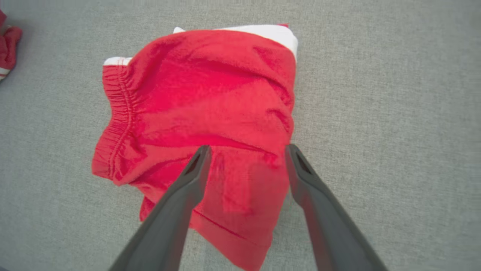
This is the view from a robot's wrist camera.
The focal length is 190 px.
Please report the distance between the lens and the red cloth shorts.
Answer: ~13.8cm
